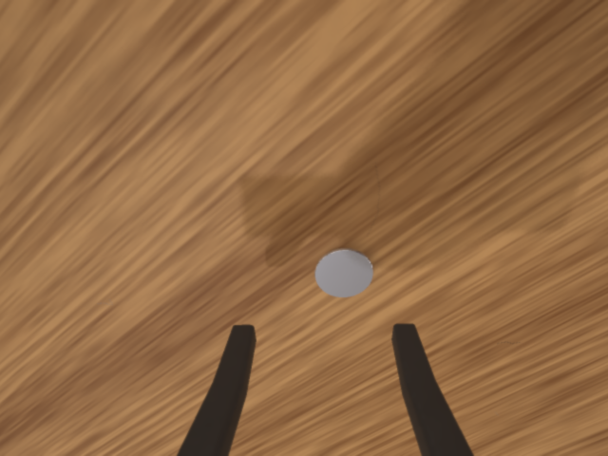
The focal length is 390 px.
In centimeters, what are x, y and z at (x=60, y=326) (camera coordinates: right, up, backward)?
(-10.9, -4.4, -18.0)

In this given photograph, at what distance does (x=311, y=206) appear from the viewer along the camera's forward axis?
5.80 inches

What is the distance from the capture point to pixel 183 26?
11.9 cm

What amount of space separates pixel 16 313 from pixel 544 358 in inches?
9.73

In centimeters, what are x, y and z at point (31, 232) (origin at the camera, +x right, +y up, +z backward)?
(-10.5, -0.2, -15.6)

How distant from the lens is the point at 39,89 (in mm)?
129

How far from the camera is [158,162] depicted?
0.140 meters

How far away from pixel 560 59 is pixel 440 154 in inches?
1.82

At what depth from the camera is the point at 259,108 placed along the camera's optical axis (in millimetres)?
130

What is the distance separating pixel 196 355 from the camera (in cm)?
18.8

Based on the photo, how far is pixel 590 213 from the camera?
0.146 m

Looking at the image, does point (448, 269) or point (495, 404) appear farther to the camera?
point (495, 404)

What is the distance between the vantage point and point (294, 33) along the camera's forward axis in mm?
118

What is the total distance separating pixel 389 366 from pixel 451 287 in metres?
0.054

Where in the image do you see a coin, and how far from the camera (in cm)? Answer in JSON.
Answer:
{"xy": [344, 273], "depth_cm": 16.0}

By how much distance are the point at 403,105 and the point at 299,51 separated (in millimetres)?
38
